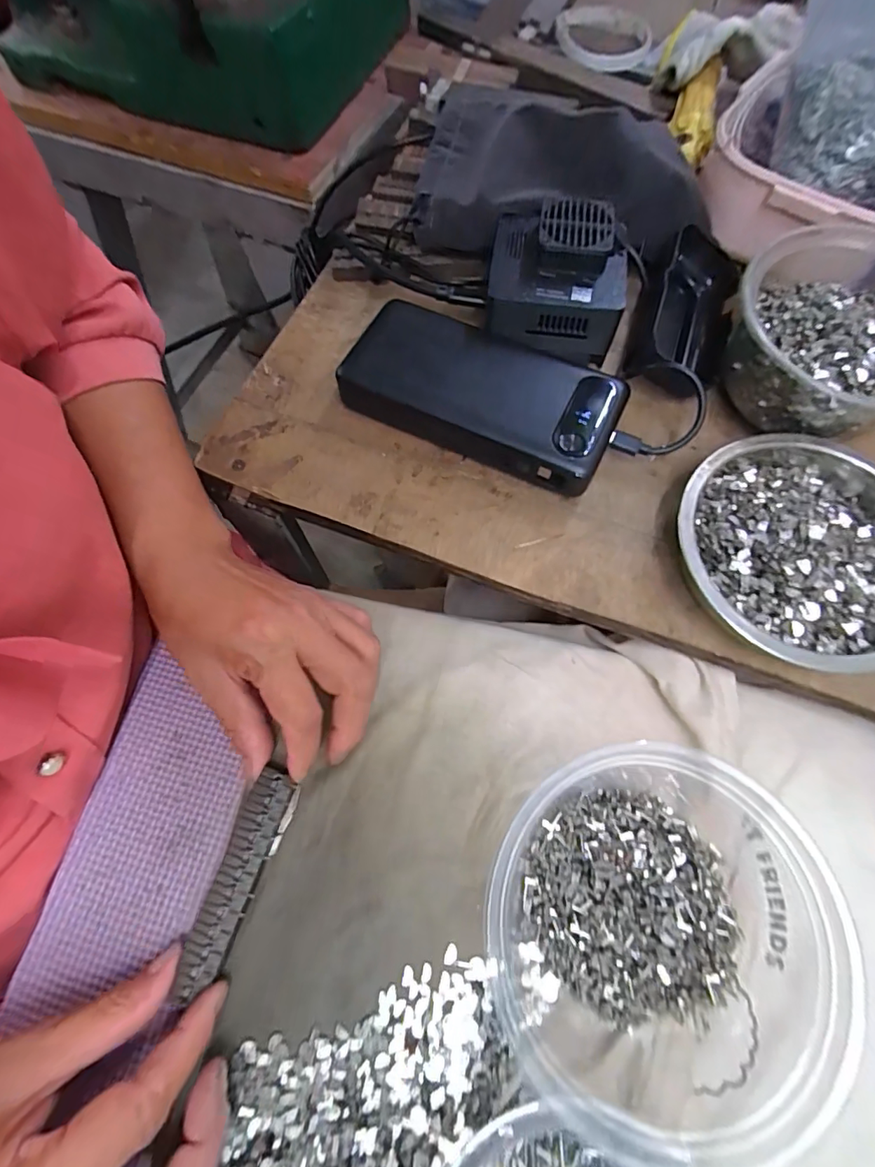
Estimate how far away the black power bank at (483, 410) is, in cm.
28.6
